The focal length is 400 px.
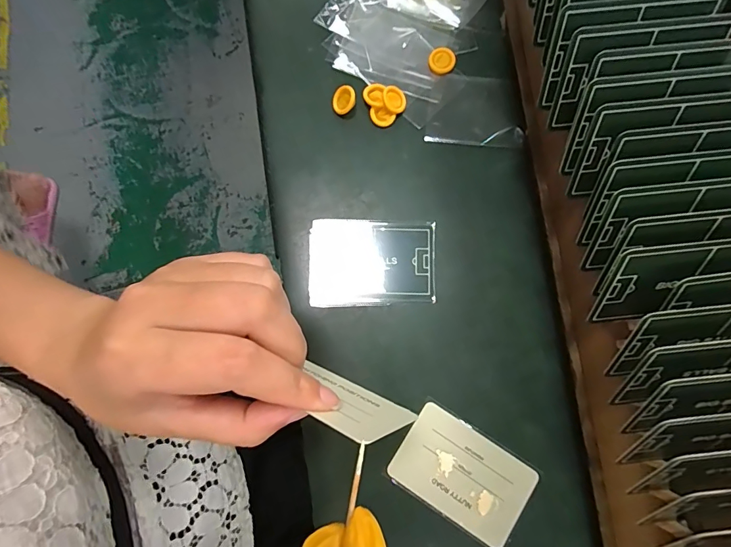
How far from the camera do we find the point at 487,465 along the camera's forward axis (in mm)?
262

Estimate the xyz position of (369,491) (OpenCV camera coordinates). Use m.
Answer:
(0.003, 0.140, 0.261)

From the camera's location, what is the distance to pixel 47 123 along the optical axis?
116.9cm

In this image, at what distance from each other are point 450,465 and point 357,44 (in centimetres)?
31.7

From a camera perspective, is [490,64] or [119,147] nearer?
[490,64]

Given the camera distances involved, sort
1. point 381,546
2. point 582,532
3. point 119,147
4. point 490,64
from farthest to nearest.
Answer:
1. point 119,147
2. point 490,64
3. point 582,532
4. point 381,546

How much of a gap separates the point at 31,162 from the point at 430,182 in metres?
1.309

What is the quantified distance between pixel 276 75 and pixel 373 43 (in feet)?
0.267

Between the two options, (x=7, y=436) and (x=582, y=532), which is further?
(x=582, y=532)

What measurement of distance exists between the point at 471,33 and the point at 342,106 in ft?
0.395

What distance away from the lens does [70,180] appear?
1.135m

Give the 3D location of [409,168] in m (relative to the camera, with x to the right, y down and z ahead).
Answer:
(0.033, -0.079, 0.302)

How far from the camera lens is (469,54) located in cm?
31.9

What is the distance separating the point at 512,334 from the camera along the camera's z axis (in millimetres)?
282

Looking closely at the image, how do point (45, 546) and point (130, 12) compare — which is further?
point (130, 12)

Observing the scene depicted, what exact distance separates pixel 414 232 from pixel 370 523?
0.192 meters

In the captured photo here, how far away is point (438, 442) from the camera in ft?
0.874

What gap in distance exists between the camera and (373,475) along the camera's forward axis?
0.862ft

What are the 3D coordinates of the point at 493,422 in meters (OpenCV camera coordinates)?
(0.085, 0.099, 0.267)

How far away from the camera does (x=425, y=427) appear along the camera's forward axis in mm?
269

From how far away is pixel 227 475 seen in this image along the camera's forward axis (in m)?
0.354

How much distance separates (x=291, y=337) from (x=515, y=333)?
0.181 metres

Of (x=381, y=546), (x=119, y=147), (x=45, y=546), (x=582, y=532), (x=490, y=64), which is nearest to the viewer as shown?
(x=381, y=546)
